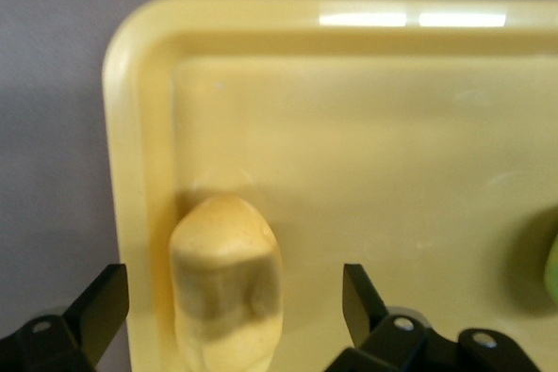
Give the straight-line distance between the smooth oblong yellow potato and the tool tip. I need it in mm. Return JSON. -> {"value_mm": 7}
